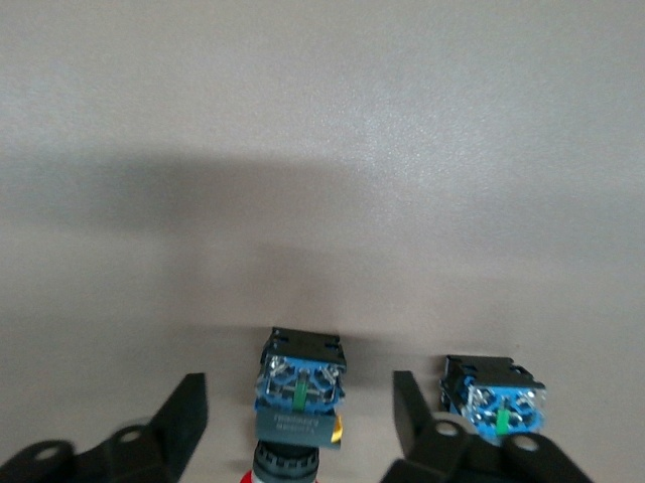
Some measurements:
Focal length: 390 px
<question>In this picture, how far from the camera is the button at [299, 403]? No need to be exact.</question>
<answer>Approx. 15 cm</answer>
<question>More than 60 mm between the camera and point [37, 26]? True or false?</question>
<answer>True</answer>
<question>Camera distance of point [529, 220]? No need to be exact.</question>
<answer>Approx. 17 cm</answer>
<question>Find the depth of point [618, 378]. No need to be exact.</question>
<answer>Approx. 19 cm</answer>
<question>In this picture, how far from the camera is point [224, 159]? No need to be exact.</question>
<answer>Approx. 16 cm</answer>
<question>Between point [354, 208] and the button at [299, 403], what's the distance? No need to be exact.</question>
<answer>Approx. 8 cm</answer>
